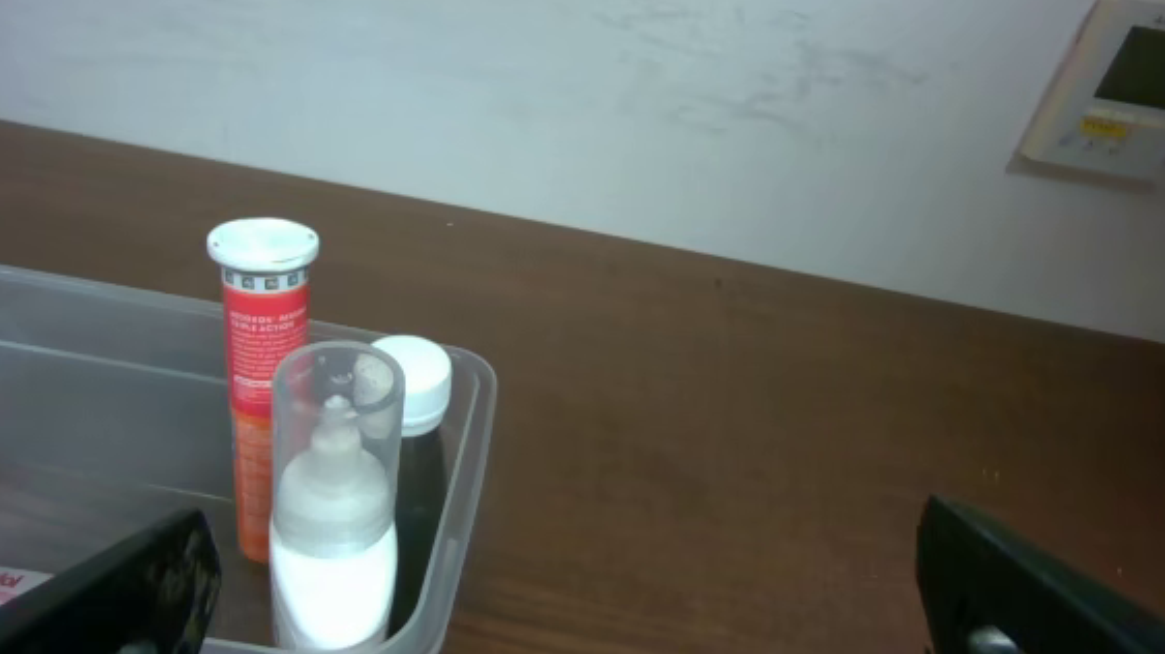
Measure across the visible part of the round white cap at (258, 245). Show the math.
Physical size ≈ 3.3 cm
Edges: (207, 245), (317, 245)
Size in the image = 317 - 207 = 110 px
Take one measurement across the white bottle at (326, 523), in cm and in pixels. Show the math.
Physical size ≈ 2.9 cm
Edges: (272, 523), (392, 523)
Size in the image = 392 - 272 = 120 px
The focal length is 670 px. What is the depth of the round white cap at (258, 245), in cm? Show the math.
Distance from the camera = focal length × physical size / size in the image = 670 × 3.3 / 110 = 20.1 cm
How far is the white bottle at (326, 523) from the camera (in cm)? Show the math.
Distance from the camera = focal length × physical size / size in the image = 670 × 2.9 / 120 = 16.2 cm
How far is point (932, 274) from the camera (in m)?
0.616
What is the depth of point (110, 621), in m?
0.069
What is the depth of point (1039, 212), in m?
0.579
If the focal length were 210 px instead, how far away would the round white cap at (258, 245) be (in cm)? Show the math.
Distance from the camera = focal length × physical size / size in the image = 210 × 3.3 / 110 = 6.3 cm
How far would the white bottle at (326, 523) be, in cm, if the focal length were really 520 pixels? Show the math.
Distance from the camera = focal length × physical size / size in the image = 520 × 2.9 / 120 = 12.6 cm
